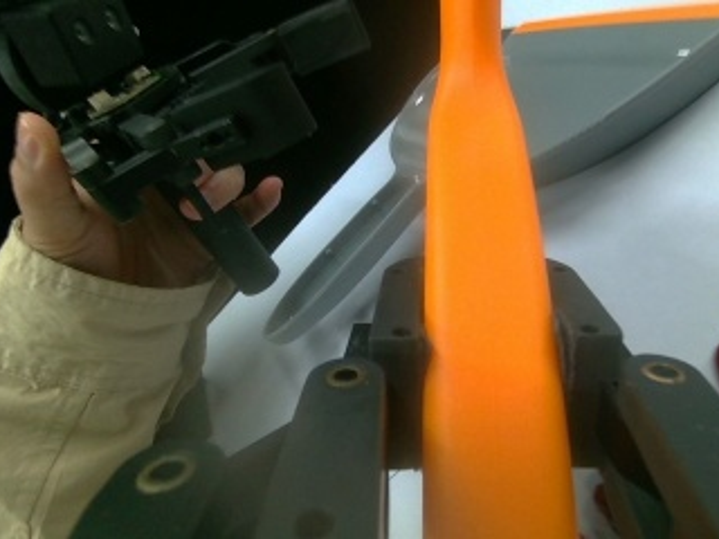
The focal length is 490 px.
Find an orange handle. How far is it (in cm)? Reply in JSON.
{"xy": [499, 488], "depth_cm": 6.9}
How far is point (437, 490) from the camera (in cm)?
7.0
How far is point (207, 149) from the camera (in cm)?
15.3
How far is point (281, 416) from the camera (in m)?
0.249
